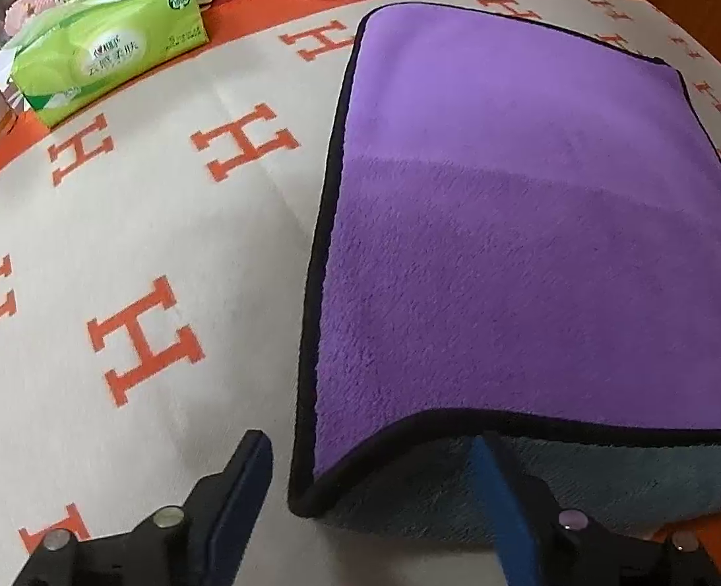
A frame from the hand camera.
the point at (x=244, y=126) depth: 0.20 m
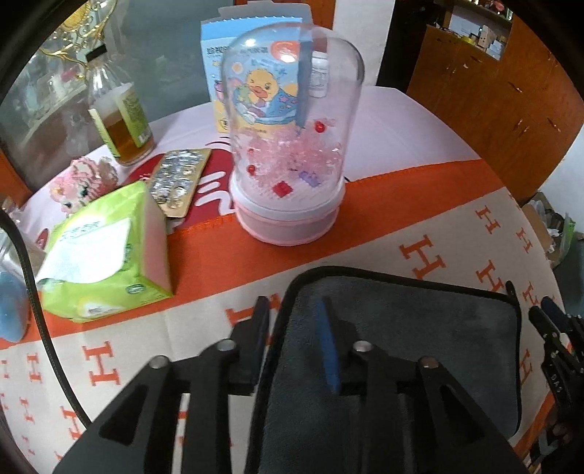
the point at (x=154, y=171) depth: 0.25 m
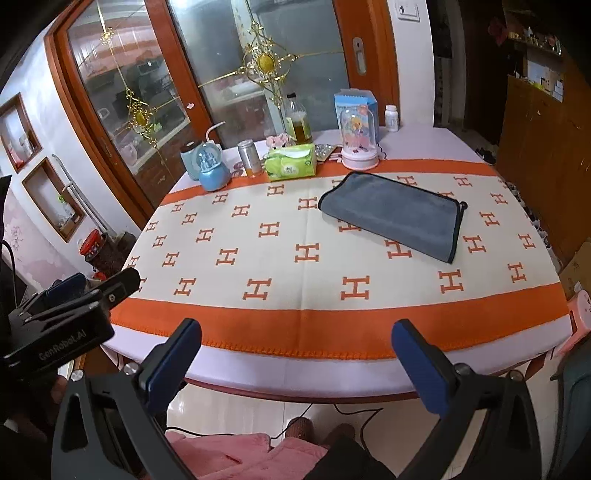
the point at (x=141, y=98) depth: 0.72 m
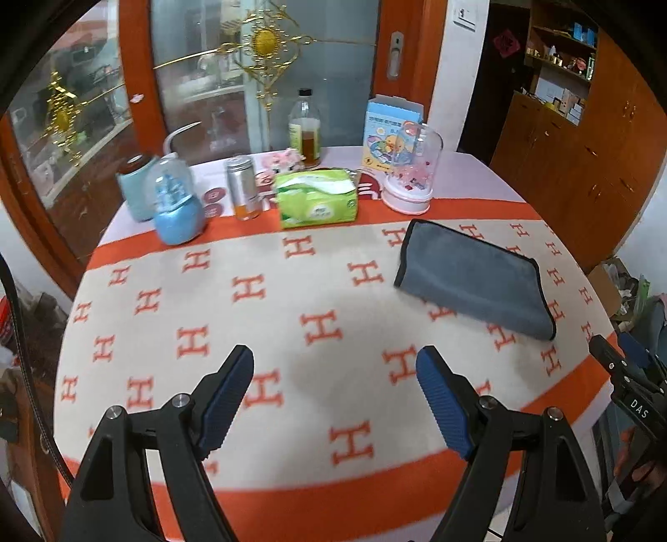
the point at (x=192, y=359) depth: 0.29 m
